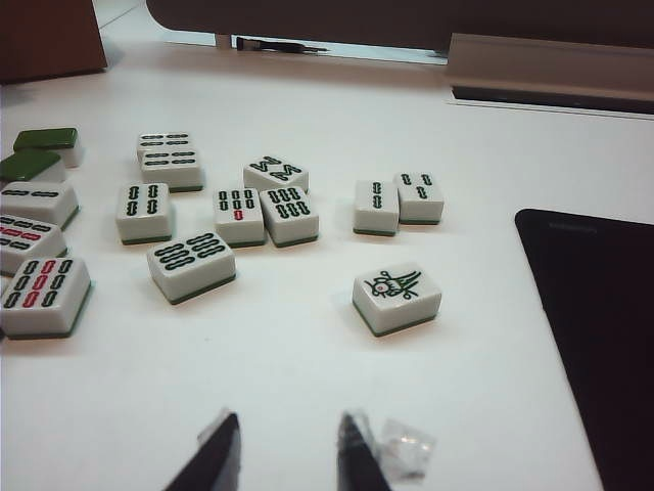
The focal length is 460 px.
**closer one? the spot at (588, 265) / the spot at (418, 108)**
the spot at (588, 265)

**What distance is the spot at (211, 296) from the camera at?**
284 millimeters

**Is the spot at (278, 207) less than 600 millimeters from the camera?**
yes

